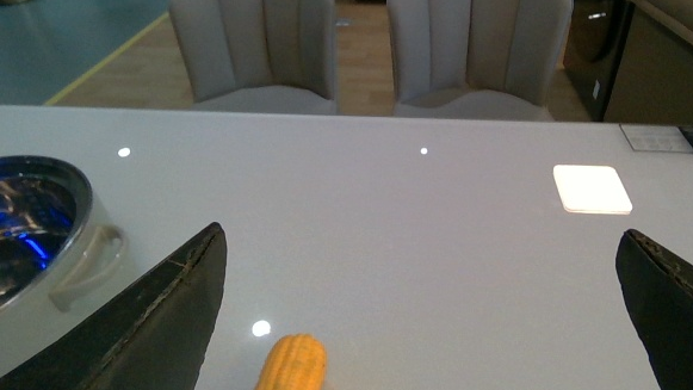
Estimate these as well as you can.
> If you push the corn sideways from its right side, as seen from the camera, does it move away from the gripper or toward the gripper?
away from the gripper
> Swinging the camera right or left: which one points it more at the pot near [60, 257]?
left
